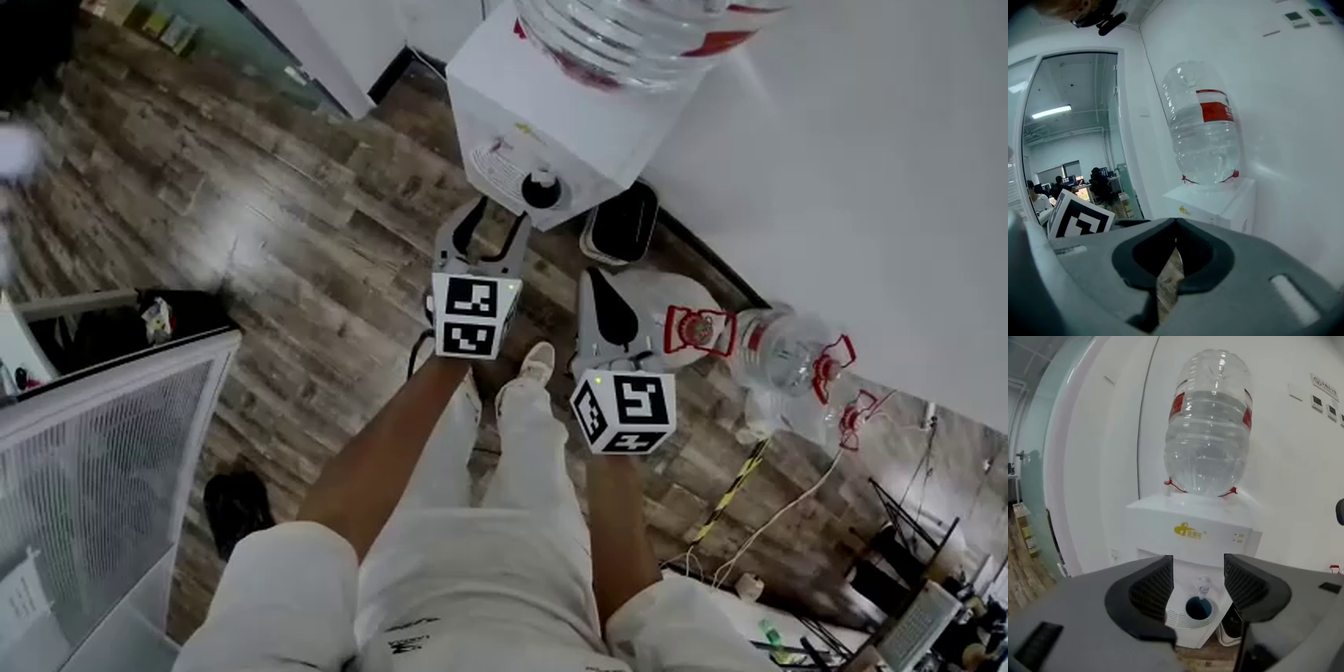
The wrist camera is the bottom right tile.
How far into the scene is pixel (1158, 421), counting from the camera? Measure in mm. Estimated at 442 mm.
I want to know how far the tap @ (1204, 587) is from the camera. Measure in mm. About 233 mm from the camera.
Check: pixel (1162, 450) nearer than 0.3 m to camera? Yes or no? no
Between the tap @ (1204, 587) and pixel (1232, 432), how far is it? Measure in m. Approximately 0.364 m.
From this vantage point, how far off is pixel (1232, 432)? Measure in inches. That's 7.9 in.
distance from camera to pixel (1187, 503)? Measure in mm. 284 mm.
